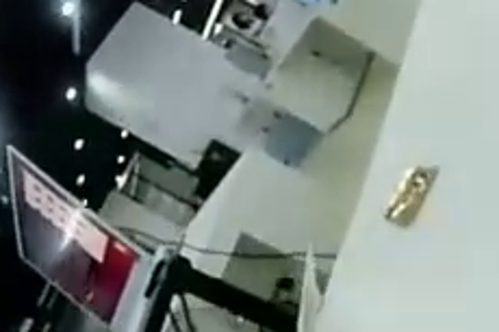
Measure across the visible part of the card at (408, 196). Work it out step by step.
Physical size ≈ 6.6 cm
Opposite edges: (394, 225), (423, 166)
Size in the image = sqrt((423 - 394)^2 + (225 - 166)^2) = 66 px
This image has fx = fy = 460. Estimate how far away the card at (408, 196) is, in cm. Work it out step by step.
Distance = focal length * physical size / size in the image = 460 * 6.6 / 66 = 46.0 cm
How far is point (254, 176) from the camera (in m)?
2.104
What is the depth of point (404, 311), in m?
0.362
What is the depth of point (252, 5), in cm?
541.2
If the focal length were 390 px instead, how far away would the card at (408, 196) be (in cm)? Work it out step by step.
Distance = focal length * physical size / size in the image = 390 * 6.6 / 66 = 39.0 cm
